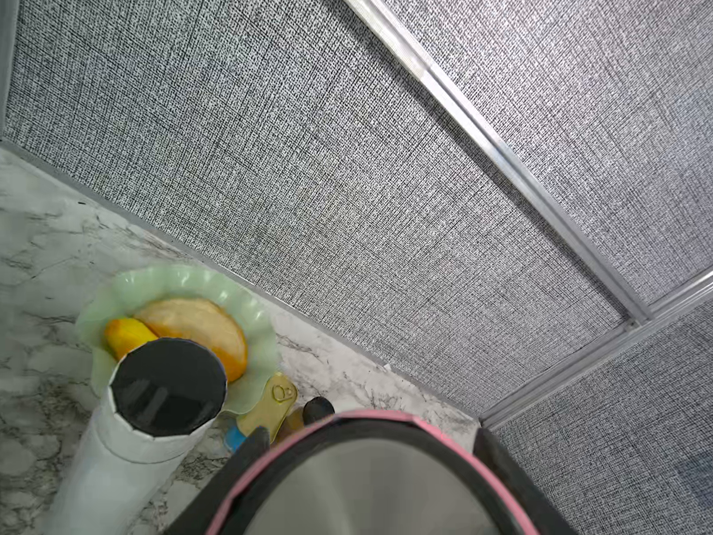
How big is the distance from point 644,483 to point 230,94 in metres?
0.974

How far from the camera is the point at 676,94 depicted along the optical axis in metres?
0.452

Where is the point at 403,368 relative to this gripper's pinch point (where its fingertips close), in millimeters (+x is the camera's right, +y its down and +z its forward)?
(120, 194, 676)

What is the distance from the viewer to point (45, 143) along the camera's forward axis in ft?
1.648

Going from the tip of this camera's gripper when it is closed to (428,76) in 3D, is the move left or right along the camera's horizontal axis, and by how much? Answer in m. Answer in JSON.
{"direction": "right", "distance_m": 0.101}

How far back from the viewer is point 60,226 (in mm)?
438

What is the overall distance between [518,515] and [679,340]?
0.846 m

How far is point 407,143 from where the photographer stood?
0.501m

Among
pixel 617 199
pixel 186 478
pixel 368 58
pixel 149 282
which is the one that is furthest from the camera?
pixel 617 199

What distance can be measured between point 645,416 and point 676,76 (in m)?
0.586

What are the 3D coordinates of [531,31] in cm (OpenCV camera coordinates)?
(24.7, -31.2, 41.8)

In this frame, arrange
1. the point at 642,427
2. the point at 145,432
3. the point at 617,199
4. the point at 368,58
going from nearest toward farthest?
the point at 145,432
the point at 368,58
the point at 617,199
the point at 642,427

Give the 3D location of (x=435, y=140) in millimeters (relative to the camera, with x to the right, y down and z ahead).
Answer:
(132, -198, 498)

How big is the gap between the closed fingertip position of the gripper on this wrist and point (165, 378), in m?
0.145

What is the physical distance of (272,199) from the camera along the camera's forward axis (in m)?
0.555

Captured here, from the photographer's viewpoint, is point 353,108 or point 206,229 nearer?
point 353,108

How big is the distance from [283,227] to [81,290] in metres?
0.302

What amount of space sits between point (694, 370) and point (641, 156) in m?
0.413

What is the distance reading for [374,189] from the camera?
0.542 m

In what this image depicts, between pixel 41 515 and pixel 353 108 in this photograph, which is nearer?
pixel 41 515

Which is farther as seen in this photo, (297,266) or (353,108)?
(297,266)

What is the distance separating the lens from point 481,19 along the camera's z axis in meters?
0.413

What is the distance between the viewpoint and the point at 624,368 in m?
0.656

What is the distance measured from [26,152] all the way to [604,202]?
998 millimetres

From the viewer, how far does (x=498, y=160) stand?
18.76 inches

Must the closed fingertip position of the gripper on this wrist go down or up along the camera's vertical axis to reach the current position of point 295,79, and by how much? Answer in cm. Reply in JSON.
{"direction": "up", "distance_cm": 31.7}

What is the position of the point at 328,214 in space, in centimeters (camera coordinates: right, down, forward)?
(-5.1, -9.4, 56.8)
